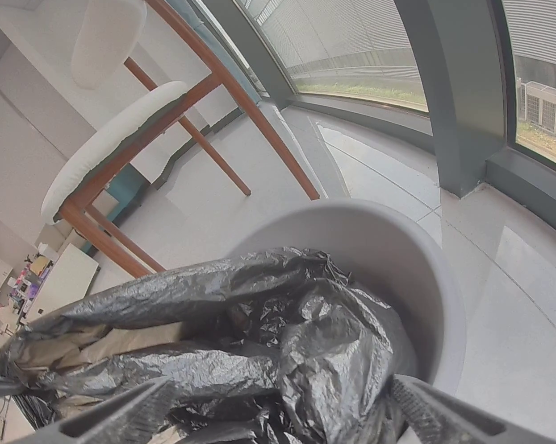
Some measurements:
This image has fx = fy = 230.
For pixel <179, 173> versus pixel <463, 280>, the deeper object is pixel <179, 173>.
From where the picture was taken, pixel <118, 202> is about 2240 mm away.
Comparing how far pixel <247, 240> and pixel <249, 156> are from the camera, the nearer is pixel <247, 240>.
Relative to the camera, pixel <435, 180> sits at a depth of 459 mm.
